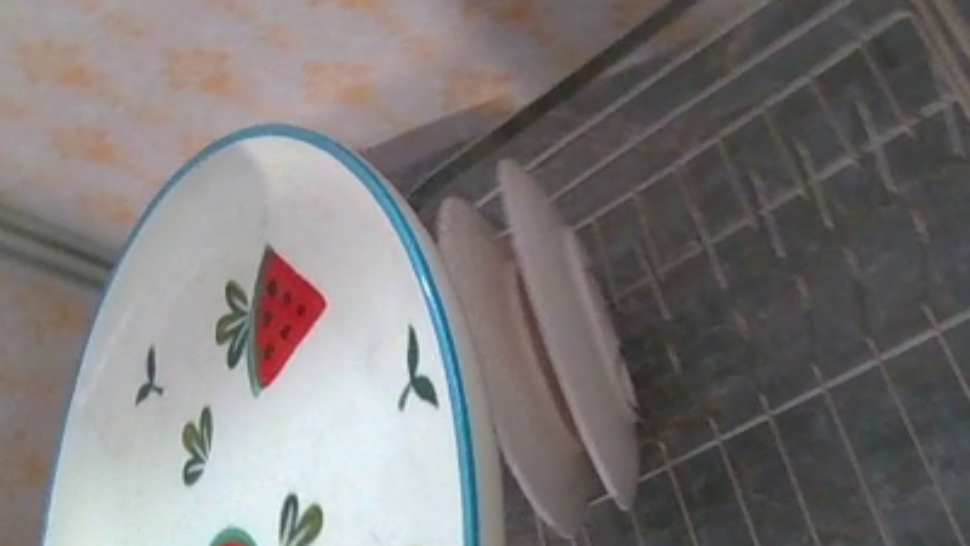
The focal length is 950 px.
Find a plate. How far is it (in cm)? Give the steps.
Position in the image: (541, 447)
Opposite edges: (448, 199), (574, 530)
Size in the image = sqrt((574 - 448)**2 + (530 - 199)**2) = 354 px
Physical size ~ 16.4 cm
Depth = focal length * physical size / size in the image = 950 * 16.4 / 354 = 44.0 cm
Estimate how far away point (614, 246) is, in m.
0.597
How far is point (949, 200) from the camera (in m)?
0.480
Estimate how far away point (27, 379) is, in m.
0.801
